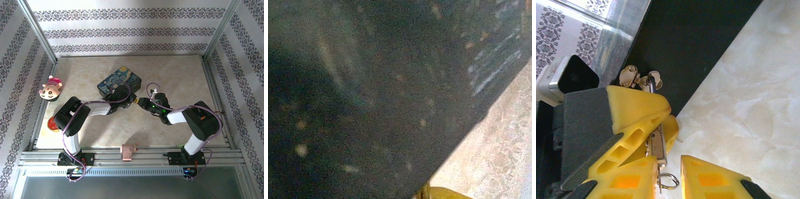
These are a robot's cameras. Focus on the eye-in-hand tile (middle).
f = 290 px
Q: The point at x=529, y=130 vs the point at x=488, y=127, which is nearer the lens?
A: the point at x=488, y=127
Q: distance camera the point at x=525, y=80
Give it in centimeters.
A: approximately 42.1 centimetres
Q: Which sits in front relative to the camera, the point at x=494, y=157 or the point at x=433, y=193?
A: the point at x=433, y=193
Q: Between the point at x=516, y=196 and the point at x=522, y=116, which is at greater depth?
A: the point at x=516, y=196
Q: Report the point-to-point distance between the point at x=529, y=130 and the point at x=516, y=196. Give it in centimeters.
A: approximately 12.0 centimetres
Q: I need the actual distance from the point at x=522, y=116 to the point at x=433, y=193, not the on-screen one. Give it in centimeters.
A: approximately 40.4 centimetres
